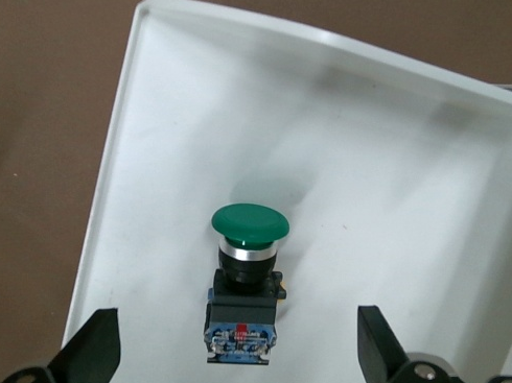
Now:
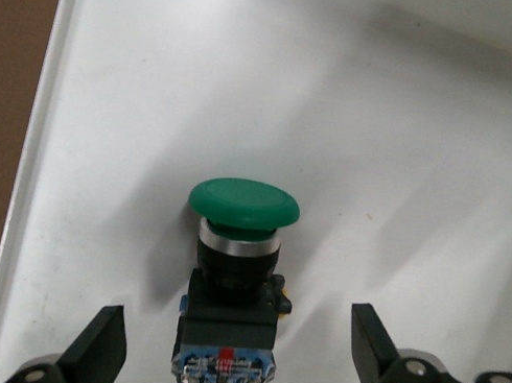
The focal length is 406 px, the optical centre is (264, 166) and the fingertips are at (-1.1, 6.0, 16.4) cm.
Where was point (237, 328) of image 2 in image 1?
[248, 310]
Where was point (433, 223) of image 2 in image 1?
[392, 231]
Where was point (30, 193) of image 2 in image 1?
[100, 220]
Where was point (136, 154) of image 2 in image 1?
[172, 188]
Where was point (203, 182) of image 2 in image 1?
[221, 208]
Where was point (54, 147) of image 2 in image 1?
[115, 186]
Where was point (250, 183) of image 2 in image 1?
[254, 207]
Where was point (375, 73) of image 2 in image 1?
[344, 123]
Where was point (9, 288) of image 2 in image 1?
[87, 285]
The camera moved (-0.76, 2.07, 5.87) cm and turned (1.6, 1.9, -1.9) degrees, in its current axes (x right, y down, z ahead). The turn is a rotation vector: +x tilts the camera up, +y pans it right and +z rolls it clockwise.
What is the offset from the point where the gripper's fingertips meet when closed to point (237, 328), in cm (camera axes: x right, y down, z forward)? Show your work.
Match in image 1: (248, 310)
Lens distortion: small
Without the rotation = (248, 310) rotated by (-1.6, -1.9, 1.9) degrees = (229, 322)
Parallax in x = 229 - 237 = -8 px, too small to triangulate
Estimated depth: about 13.8 cm
Right of the camera = (x - centre x) * depth / focal length = (237 - 264) * 13.8 / 406 = -0.9 cm
Down from the camera = (y - centre y) * depth / focal length = (328 - 166) * 13.8 / 406 = 5.5 cm
Offset = (right, down, depth) - fingertips = (-0.9, 5.5, 13.8) - (-1.1, 6.0, 16.4) = (0.2, -0.5, -2.6) cm
Would the fingertips close on that exact spot? maybe
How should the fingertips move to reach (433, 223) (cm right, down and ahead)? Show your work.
Match in image 1: (392, 231)
Lens distortion: small
Without the rotation = (392, 231) rotated by (-1.6, -1.9, 1.9) degrees = (376, 246)
Parallax in x = 376 - 433 = -57 px
Pixels from centre = 376 - 264 = 112 px
Depth = (focal length * move right - pixels from centre * move ahead) / parallax = (406 * (-0.76) - 112 * 5.87) / (-57) = (-308.56 - 657.44) / (-57) = -966 / (-57) = 16.9 cm
Right of the camera = (x - centre x) * depth / focal length = (433 - 264) * 16.9 / 406 = 7.0 cm
Down from the camera = (y - centre y) * depth / focal length = (223 - 166) * 16.9 / 406 = 2.4 cm
Offset = (right, down, depth) - fingertips = (7.0, 2.4, 16.9) - (-1.1, 6.0, 16.4) = (8.1, -3.6, 0.5) cm
Would the fingertips close on that exact spot? no
